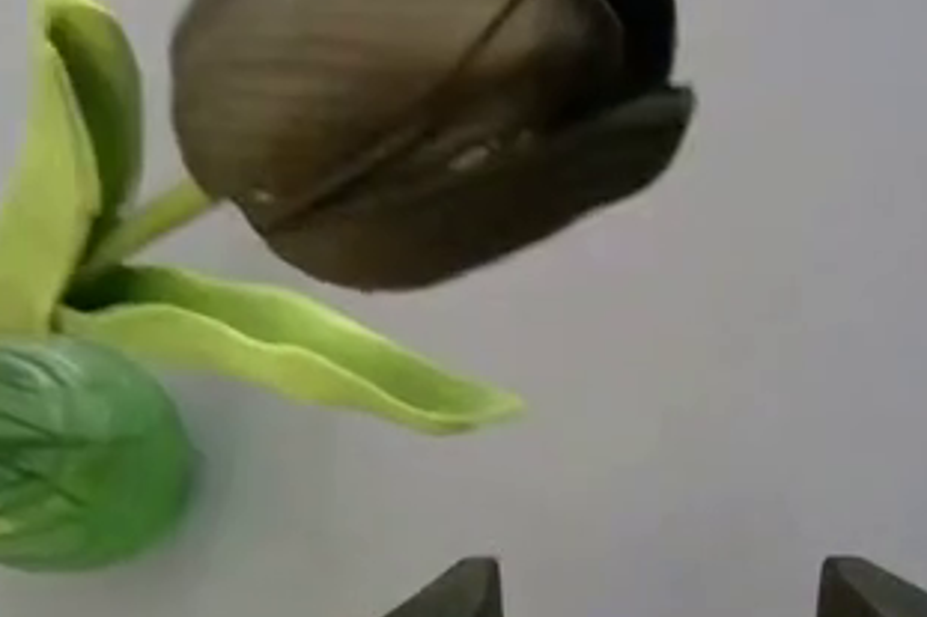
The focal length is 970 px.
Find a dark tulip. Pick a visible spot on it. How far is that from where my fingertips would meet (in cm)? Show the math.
Where the fingertips would meet: at (662, 607), depth ~ 11.0 cm
Dark tulip: at (427, 99), depth ~ 7.3 cm
Ahead = object depth - fingertip depth = 7.3 - 11.0 = -3.7 cm
Right of the fingertips ~ -2.1 cm
Down from the fingertips ~ -4.5 cm
Distance = sqrt(ahead**2 + right**2 + down**2) = sqrt((-3.7)**2 + (-2.1)**2 + (-4.5)**2) = 6.2 cm
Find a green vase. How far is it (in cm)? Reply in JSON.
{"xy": [43, 478], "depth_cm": 26.9}
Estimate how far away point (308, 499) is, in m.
0.344
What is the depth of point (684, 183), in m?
0.380
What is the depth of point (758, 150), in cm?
38.5
